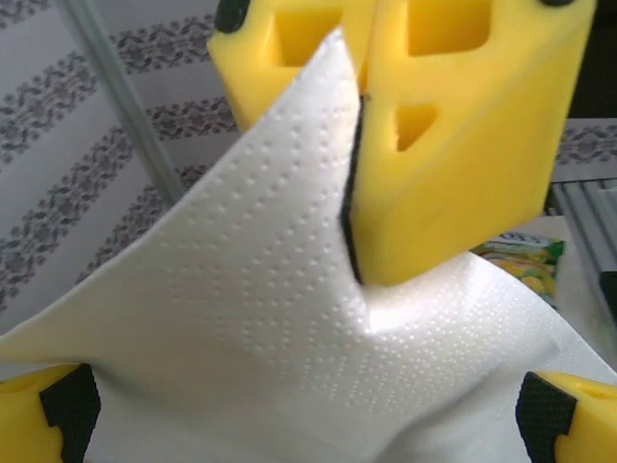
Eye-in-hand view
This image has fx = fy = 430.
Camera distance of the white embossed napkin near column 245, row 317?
Roughly 7.4 cm.
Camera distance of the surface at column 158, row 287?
Roughly 7.0 cm.
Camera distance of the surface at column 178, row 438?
Roughly 11.3 cm.
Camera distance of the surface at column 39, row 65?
Roughly 62.0 cm.
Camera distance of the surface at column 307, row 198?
Roughly 5.6 cm.
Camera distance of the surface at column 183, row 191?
Roughly 91.0 cm.
